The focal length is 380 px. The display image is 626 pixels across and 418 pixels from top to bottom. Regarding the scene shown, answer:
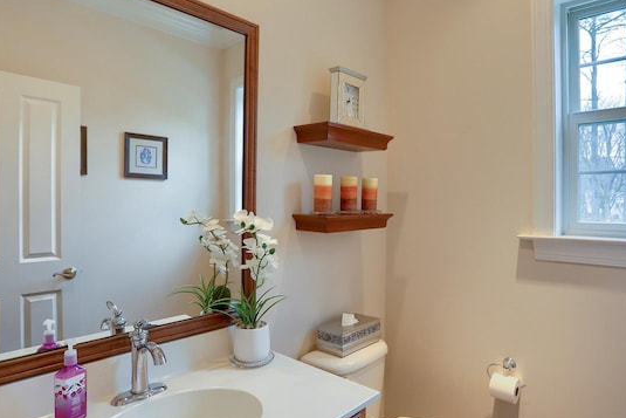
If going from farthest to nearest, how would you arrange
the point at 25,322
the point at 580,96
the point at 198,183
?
the point at 580,96 > the point at 198,183 > the point at 25,322

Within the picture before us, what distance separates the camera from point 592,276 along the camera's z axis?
1351 millimetres

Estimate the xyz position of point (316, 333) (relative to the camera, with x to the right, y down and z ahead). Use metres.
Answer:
(0.02, 0.51, 1.59)

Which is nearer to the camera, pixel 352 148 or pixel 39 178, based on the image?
pixel 39 178

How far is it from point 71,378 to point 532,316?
1530 mm

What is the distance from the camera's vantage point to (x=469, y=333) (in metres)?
1.65

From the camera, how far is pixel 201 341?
1.24 metres

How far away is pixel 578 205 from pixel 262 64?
1.33 metres

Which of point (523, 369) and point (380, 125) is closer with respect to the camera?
point (523, 369)

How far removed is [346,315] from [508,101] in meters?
1.10

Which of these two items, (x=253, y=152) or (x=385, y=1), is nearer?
(x=253, y=152)

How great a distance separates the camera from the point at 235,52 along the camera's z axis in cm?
131

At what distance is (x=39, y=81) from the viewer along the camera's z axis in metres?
0.95

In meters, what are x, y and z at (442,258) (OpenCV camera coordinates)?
(0.59, 0.22, 1.73)

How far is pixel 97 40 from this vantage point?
3.41 feet

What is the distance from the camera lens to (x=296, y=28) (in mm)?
1498

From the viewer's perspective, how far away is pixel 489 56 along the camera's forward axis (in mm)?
1575

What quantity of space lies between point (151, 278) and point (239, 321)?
0.31 meters

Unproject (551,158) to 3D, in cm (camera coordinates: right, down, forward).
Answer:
(91, -19, 142)

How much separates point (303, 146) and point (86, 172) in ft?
2.50

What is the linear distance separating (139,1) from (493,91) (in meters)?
1.33

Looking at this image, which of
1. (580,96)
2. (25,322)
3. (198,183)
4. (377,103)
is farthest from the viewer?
(377,103)

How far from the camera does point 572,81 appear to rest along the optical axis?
149cm
